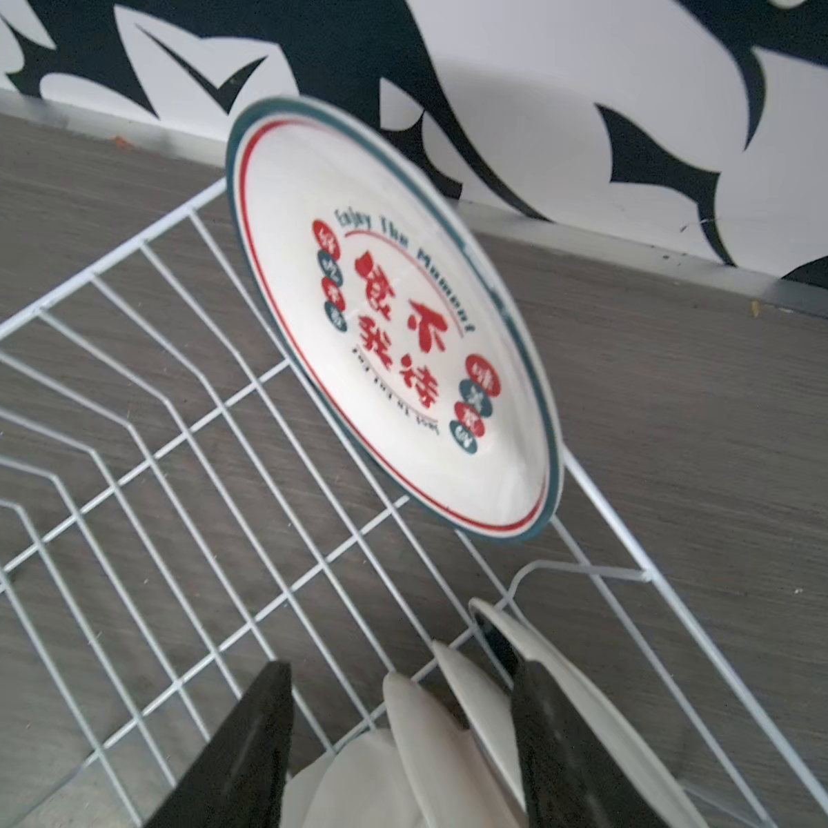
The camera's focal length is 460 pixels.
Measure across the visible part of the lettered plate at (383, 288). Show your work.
True size ≈ 17.5 cm
Edges: (248, 107), (545, 523)
Size in the image = √((545 - 248)² + (523 - 107)²) = 511 px
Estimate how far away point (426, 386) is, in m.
0.217
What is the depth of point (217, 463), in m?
0.306
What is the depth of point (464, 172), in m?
0.333
